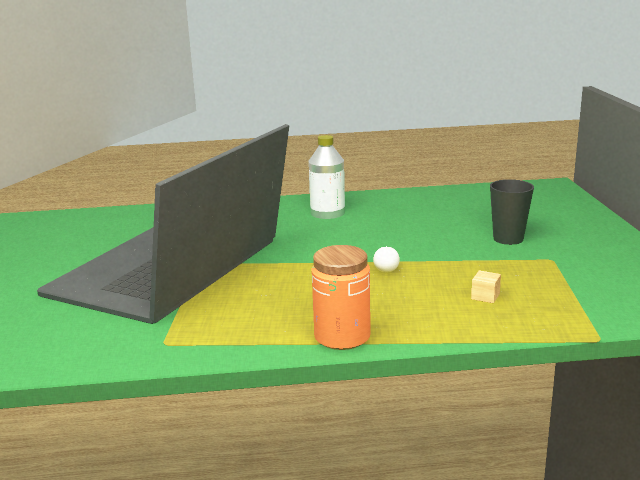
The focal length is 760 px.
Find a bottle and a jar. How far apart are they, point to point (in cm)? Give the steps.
Bottle: pixel (326, 181), depth ≈ 145.9 cm
Jar: pixel (341, 297), depth ≈ 98.5 cm
Gap in the image plane ≈ 18.8 cm
Depth gap = 145.9 - 98.5 = 47.4 cm
Straight-line distance = sqrt(gap in the image plane^2 + depth gap^2) = sqrt(18.8^2 + 47.4^2) = 51.0 cm
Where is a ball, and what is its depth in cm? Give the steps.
Position in the image: (386, 259)
Opposite edges: (377, 250), (395, 268)
Span in pixels = sqrt((395 - 377)^2 + (268 - 250)^2) = 25 px
Actual span ≈ 4.2 cm
Depth = focal length * actual span / span in pixels = 760 * 4.2 / 25 = 127.7 cm
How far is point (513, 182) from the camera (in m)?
1.356
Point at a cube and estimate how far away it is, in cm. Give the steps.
Position in the image: (486, 286)
Opposite edges: (484, 301), (487, 272)
Span in pixels = sqrt((487 - 484)^2 + (301 - 272)^2) = 29 px
Actual span ≈ 4.4 cm
Depth = focal length * actual span / span in pixels = 760 * 4.4 / 29 = 115.3 cm
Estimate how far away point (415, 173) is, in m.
4.709
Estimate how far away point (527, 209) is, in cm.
131.6
